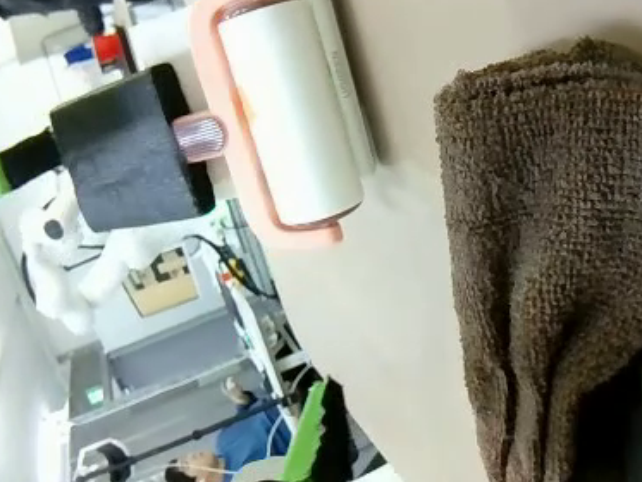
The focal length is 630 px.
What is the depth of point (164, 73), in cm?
29.6
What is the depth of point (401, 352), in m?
0.402
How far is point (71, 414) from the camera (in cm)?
514.3
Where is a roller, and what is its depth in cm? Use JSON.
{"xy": [284, 121], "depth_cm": 27.4}
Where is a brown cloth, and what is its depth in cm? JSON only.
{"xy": [617, 233], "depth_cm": 12.4}
